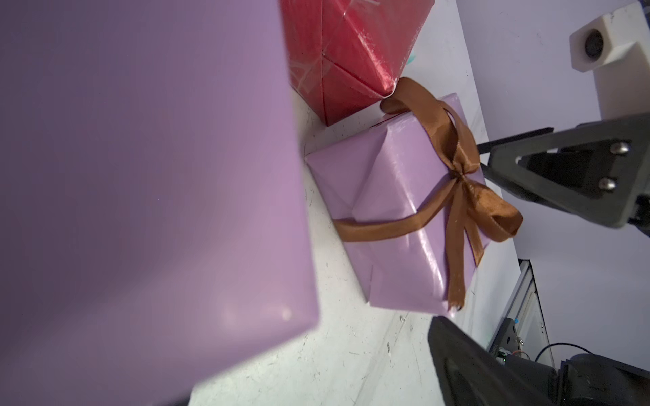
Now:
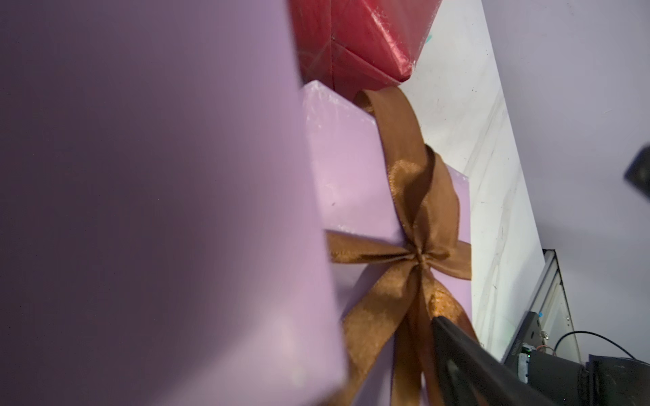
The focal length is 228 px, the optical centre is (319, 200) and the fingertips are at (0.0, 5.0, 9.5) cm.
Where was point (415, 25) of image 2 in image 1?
[397, 47]
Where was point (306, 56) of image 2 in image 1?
[298, 68]
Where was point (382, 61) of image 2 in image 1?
[367, 77]
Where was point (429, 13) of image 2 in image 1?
[410, 37]
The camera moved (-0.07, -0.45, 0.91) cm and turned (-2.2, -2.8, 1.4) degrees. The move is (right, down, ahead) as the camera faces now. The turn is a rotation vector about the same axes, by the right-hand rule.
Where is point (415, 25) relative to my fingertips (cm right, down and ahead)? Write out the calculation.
Match in image 1: (397, 47)
Lens distortion: small
Corrected for the turn = (397, 47) rotated by (2.2, 2.8, -1.4) degrees = (408, 29)
Disparity in x = 408 - 415 = -7 px, too small to triangulate
Estimated depth ~ 14.0 cm
Right of the camera ~ 5.9 cm
Down from the camera ~ -10.1 cm
Offset = (right, down, depth) - fingertips = (5.9, -10.1, 14.0) - (0.0, 5.0, 9.5) = (5.9, -15.1, 4.5) cm
Between the fingers? no
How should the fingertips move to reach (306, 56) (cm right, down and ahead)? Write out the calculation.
Match in image 1: (298, 68)
Lens distortion: small
Corrected for the turn = (298, 68) rotated by (2.2, 2.8, -1.4) degrees = (305, 57)
Disparity in x = 305 - 306 = -1 px, too small to triangulate
Estimated depth ~ 15.5 cm
Right of the camera ~ -0.9 cm
Down from the camera ~ -9.1 cm
Offset = (right, down, depth) - fingertips = (-0.9, -9.1, 15.5) - (0.0, 5.0, 9.5) = (-0.9, -14.1, 6.0) cm
Between the fingers? no
